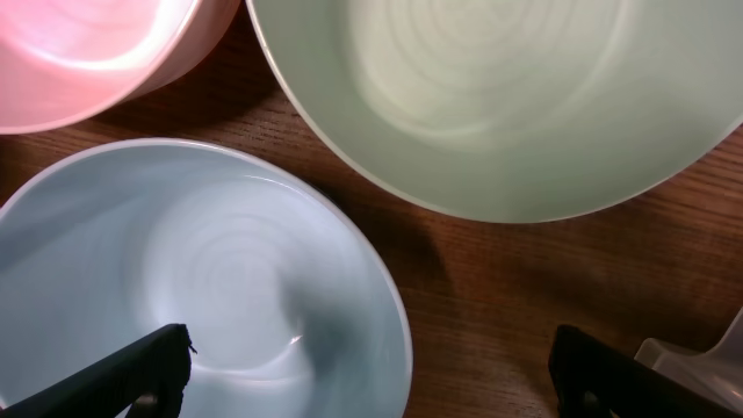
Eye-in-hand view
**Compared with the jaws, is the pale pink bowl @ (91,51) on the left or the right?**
Left.

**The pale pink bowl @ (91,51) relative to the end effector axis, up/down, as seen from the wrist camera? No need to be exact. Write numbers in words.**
Up by six centimetres.

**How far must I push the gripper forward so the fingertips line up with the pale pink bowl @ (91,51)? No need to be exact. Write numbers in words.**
Seven centimetres.

